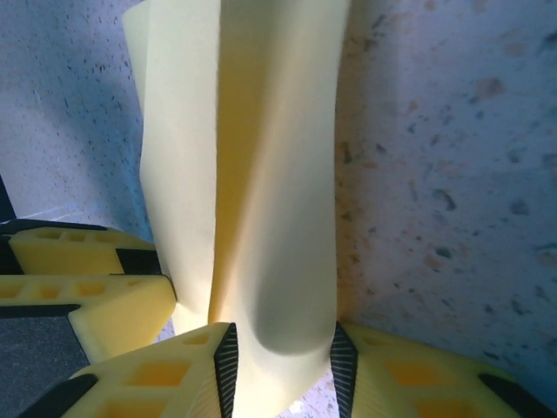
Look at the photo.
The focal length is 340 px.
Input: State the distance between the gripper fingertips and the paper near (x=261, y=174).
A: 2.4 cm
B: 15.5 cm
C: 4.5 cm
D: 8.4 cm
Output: C
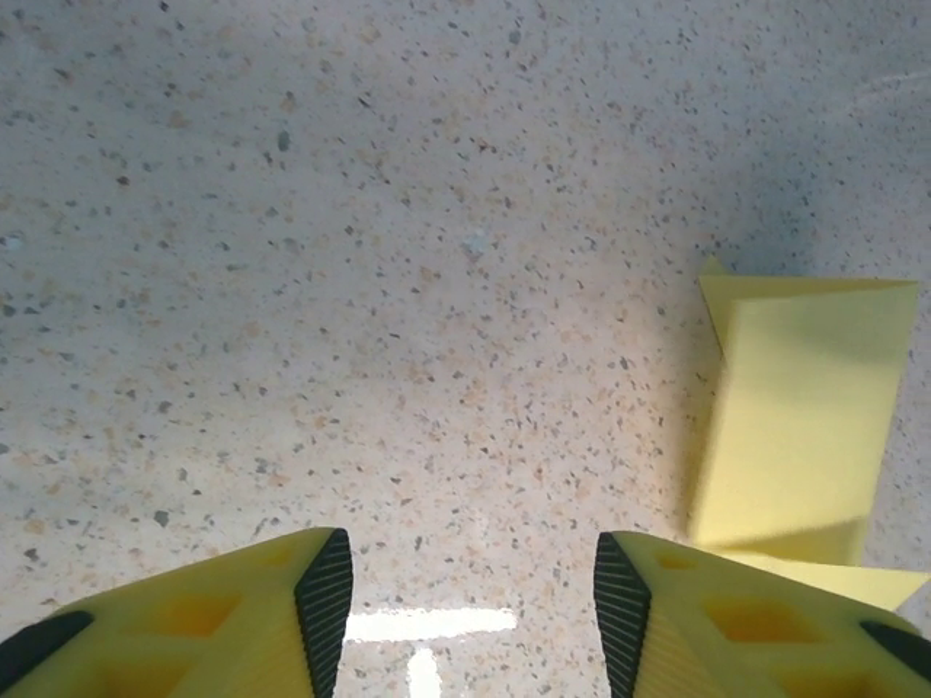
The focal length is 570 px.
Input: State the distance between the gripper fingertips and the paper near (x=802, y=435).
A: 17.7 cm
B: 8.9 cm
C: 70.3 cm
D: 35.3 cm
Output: A
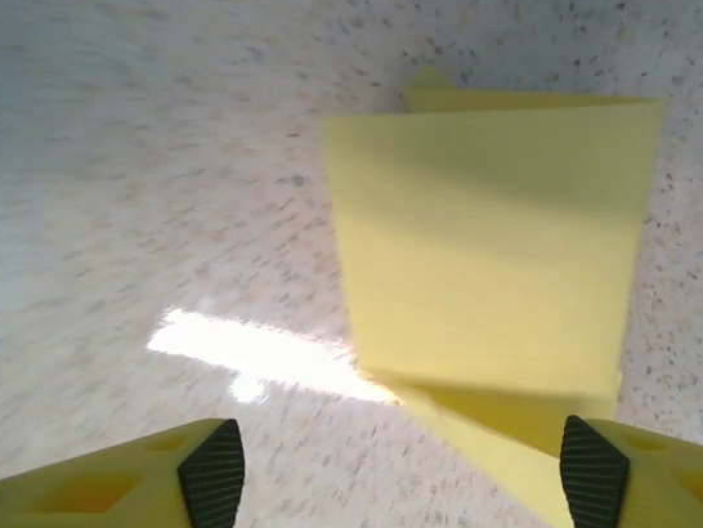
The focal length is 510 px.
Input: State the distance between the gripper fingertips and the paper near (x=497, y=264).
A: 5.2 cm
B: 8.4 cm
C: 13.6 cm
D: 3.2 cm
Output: B
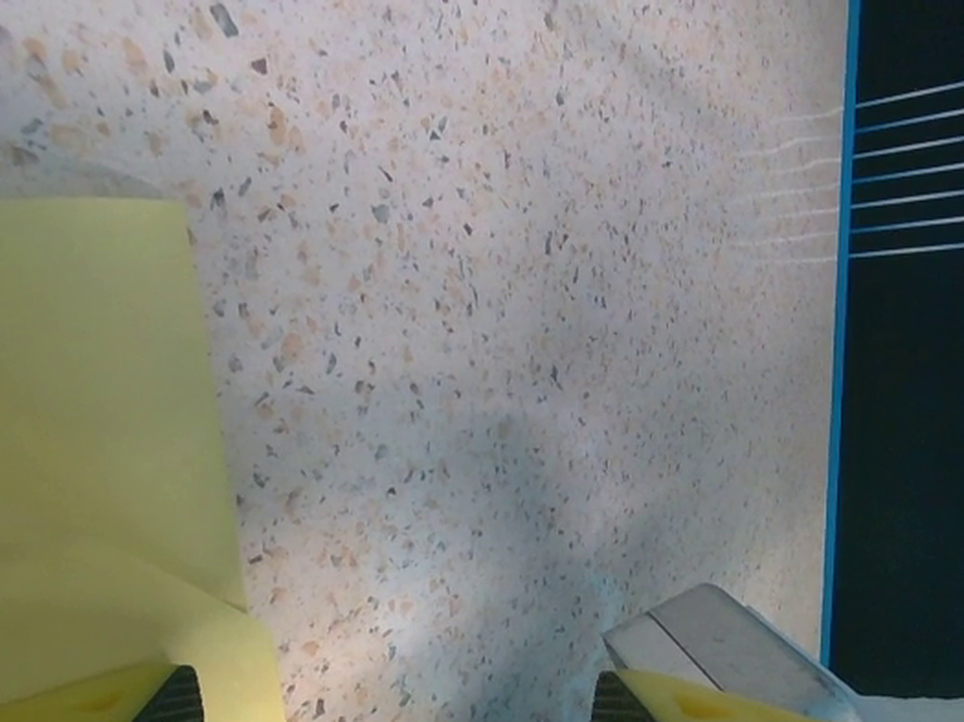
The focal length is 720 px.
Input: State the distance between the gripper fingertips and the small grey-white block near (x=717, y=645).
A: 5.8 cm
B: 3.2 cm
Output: A
